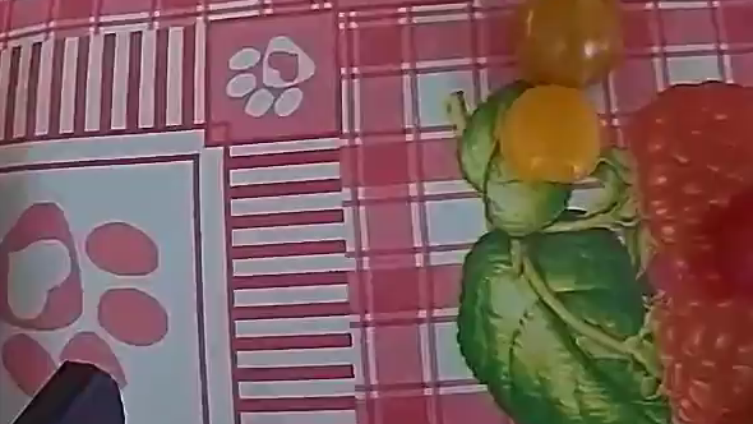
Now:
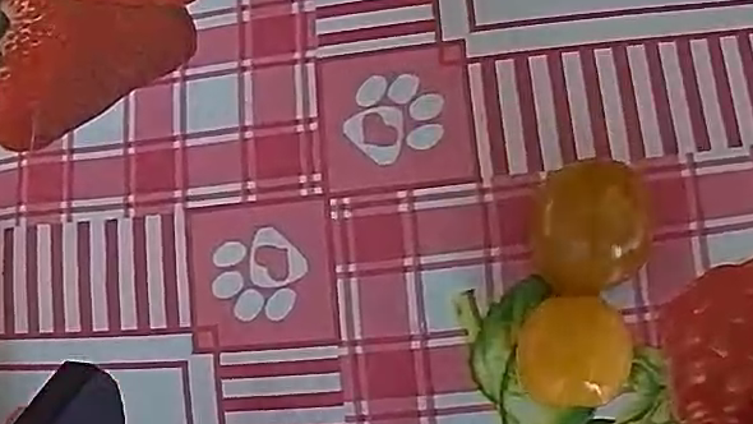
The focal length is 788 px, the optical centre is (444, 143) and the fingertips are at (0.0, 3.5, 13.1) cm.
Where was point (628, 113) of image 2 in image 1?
out of view
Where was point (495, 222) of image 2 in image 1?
[484, 36]
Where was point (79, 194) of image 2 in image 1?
[108, 11]
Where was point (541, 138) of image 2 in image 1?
out of view
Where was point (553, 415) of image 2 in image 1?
[531, 201]
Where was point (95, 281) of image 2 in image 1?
[116, 86]
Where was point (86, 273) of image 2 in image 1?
[108, 79]
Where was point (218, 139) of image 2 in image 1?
out of view
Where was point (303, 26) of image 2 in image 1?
out of view
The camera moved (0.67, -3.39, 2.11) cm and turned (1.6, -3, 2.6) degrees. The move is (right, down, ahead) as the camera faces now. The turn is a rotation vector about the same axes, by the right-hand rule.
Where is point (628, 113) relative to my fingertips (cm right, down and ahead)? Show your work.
In image 1: out of view, so can't triangulate
Estimated depth ≈ 15.1 cm
Right of the camera = (x - centre x) × depth / focal length = (628 - 444) × 15.1 / 788 = 3.5 cm
Down from the camera = (y - centre y) × depth / focal length = (113 - 143) × 15.1 / 788 = -0.6 cm
From the fingertips = (right, down, depth) - fingertips = (3.5, -0.6, 15.1) - (0.0, 3.5, 13.1) = (3.5, -4.1, 2.0) cm
Between the fingers? no
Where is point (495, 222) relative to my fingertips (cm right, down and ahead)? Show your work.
In image 1: (484, 36)
Lens distortion: small
Without the rotation = (484, 36) rotated by (-1.6, 3, -2.6) degrees = (521, 55)
Parallax in y = 55 - 222 = -167 px
Pixels from centre = 55 - 143 = -88 px
Depth = (focal length × move down - pixels from centre × move ahead) / parallax = (788 × (-3.39) - (-88) × 2.11) / (-167) = (-2671.32 - (-185.68)) / (-167) = -2485.64 / (-167) = 14.9 cm
Right of the camera = (x - centre x) × depth / focal length = (495 - 444) × 14.9 / 788 = 1.0 cm
Down from the camera = (y - centre y) × depth / focal length = (222 - 143) × 14.9 / 788 = 1.5 cm
From the fingertips = (right, down, depth) - fingertips = (1.0, 1.5, 14.9) - (0.0, 3.5, 13.1) = (1.0, -2.0, 1.8) cm
Between the fingers? no
